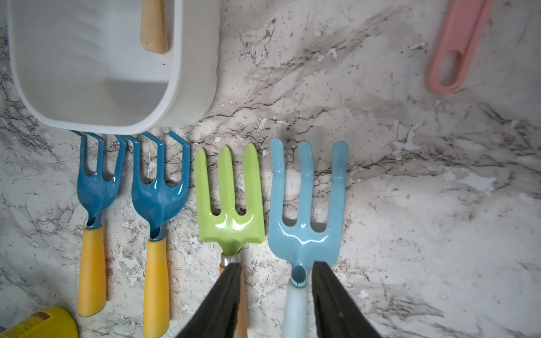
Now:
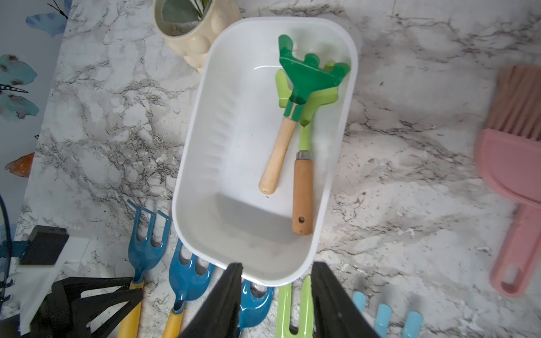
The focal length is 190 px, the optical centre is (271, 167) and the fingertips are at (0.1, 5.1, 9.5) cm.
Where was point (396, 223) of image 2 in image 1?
[314, 47]
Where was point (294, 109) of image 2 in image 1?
out of view
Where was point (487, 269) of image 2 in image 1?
[423, 70]
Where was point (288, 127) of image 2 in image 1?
out of view
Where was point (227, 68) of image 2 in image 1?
out of view
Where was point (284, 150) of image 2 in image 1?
out of view
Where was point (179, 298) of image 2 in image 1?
[94, 214]
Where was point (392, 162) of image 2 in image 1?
out of view
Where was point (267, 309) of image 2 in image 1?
[185, 196]
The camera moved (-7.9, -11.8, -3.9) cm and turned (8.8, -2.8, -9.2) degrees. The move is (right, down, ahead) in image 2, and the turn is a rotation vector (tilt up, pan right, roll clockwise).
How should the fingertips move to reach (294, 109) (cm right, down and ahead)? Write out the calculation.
In image 1: out of view, so can't triangulate
Estimated depth ~ 20.9 cm
Right of the camera ~ 2.5 cm
Down from the camera ~ -6.0 cm
Offset = (right, down, depth) - fingertips = (2.5, -6.0, 20.9) - (0.1, 5.1, 9.5) = (2.4, -11.1, 11.4) cm
Between the fingers? no
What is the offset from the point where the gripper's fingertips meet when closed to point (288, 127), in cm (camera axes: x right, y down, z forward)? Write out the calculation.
In image 1: out of view, so can't triangulate
Estimated depth ~ 21.5 cm
Right of the camera ~ 1.9 cm
Down from the camera ~ -4.3 cm
Offset = (right, down, depth) - fingertips = (1.9, -4.3, 21.5) - (0.1, 5.1, 9.5) = (1.8, -9.4, 12.0) cm
Between the fingers? no
